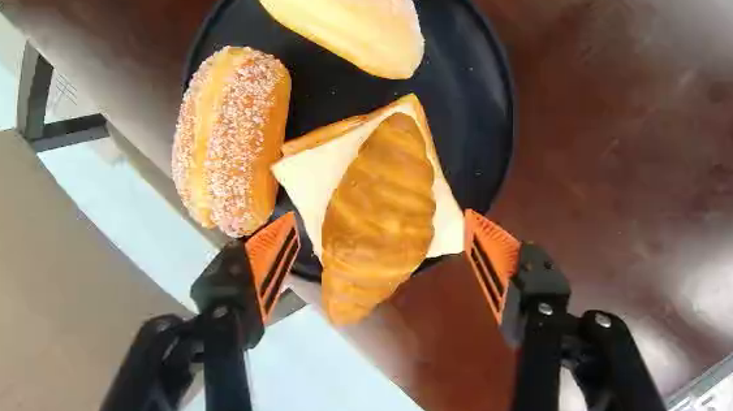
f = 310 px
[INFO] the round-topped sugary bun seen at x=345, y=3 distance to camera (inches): 6.9
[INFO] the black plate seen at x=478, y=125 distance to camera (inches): 9.0
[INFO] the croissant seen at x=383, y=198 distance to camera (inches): 6.8
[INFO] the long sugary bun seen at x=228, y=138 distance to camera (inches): 7.7
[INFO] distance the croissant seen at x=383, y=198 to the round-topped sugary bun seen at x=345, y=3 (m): 0.112
